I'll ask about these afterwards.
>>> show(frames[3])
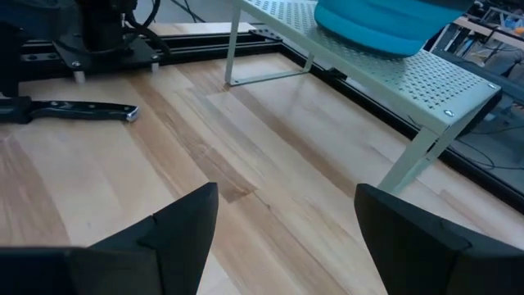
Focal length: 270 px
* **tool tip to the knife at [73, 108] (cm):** 30.7
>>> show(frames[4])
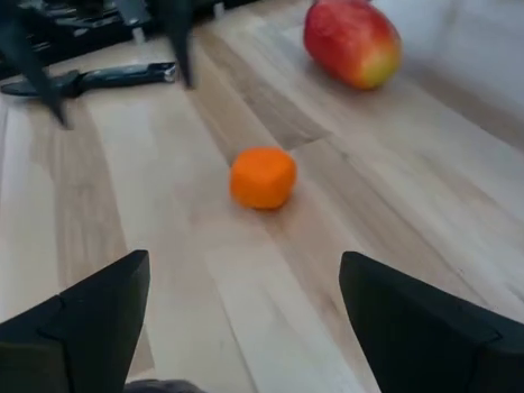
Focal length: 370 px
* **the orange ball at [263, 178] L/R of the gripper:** right
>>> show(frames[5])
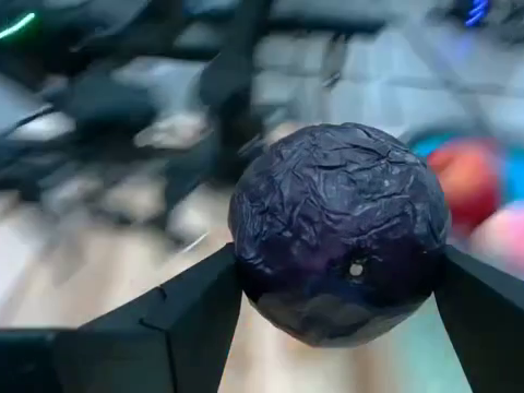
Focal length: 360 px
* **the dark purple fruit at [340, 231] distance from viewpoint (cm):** 8.3
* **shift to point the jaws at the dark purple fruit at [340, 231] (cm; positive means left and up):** 0.2, 1.9
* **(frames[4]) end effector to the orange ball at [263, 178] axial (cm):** 11.4
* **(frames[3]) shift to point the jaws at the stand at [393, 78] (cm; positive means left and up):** -12.5, 2.8
